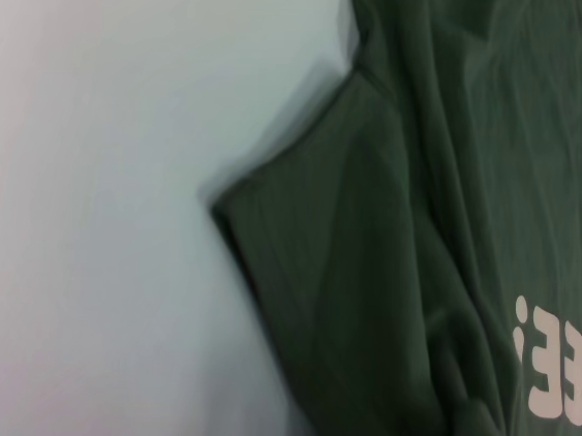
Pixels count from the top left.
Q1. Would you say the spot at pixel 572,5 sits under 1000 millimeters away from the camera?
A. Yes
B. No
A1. A.

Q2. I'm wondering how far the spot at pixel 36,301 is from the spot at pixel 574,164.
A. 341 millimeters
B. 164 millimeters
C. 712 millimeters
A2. A.

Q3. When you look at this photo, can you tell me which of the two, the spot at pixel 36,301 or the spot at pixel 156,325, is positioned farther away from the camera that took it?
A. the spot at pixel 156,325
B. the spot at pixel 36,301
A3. A.

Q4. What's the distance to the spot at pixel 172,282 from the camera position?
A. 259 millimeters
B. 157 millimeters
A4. B.

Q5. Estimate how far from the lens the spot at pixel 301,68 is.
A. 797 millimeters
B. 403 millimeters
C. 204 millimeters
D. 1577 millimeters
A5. C.

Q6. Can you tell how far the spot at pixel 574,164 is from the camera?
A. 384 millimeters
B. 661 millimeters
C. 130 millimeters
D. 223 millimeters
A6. A.

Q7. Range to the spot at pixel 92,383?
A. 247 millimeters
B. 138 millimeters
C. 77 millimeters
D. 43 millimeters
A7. B.

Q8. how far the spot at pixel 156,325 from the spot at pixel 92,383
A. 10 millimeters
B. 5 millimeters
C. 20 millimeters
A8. C.

